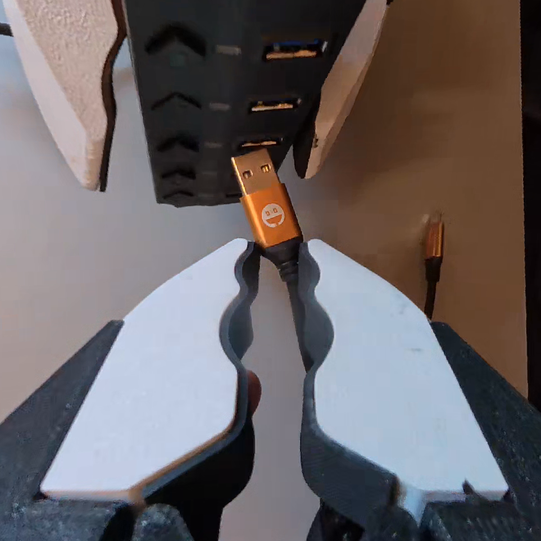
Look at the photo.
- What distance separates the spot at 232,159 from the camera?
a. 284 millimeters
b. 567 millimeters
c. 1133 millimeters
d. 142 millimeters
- d
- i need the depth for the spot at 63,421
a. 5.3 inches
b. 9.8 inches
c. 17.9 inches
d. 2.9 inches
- d
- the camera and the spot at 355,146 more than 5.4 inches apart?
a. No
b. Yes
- b
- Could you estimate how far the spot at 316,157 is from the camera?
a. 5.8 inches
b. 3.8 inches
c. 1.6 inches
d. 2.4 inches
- a
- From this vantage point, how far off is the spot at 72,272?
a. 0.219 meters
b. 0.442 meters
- a
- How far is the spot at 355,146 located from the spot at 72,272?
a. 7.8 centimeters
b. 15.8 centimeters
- b
